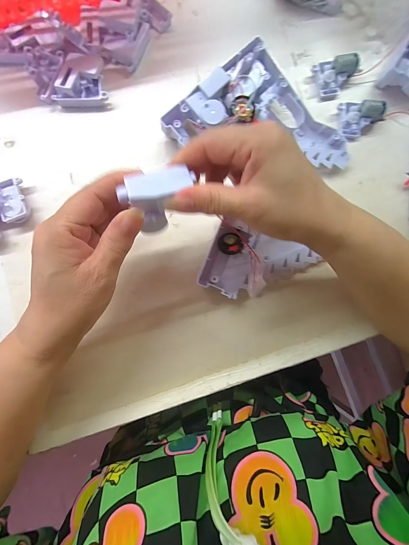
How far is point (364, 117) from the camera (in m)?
0.267
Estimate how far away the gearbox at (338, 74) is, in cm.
27.9
